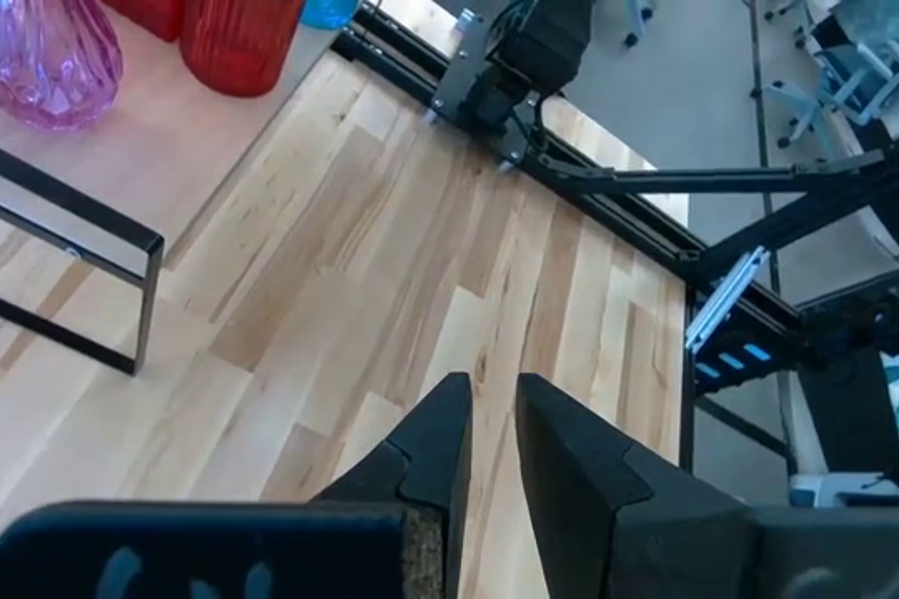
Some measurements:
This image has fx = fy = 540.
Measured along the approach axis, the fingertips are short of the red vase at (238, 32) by 23.2 cm.
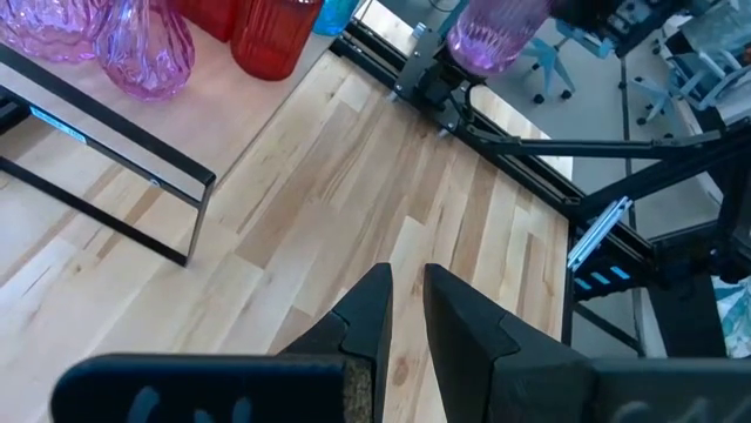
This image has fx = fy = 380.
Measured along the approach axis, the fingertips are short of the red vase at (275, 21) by 23.3 cm.
